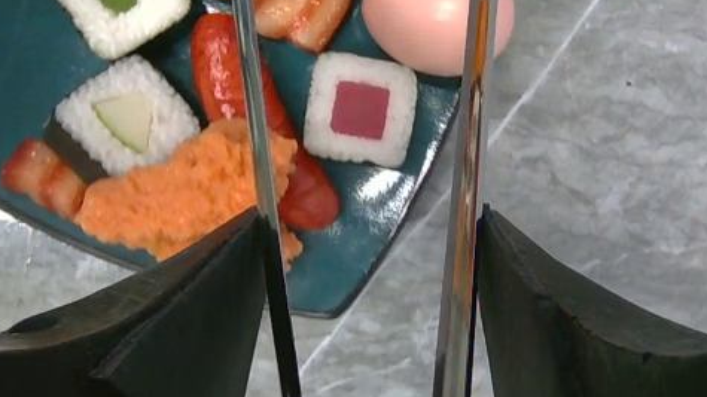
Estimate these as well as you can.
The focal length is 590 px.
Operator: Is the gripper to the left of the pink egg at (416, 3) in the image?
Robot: yes
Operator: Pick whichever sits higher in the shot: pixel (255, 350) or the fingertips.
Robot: the fingertips
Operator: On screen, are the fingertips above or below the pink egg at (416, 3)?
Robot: below
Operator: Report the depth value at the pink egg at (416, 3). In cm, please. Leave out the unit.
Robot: 21.3
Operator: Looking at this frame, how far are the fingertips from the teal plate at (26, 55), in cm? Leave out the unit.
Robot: 16.2
